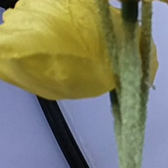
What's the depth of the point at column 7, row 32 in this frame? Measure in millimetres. 71 mm
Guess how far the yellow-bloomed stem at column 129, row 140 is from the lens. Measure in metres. 0.062 m
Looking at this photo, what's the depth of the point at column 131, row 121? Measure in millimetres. 61 mm
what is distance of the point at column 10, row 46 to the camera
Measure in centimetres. 6.8 cm
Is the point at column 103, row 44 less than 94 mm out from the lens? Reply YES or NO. YES
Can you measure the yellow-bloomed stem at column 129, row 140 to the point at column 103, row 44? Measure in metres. 0.029 m
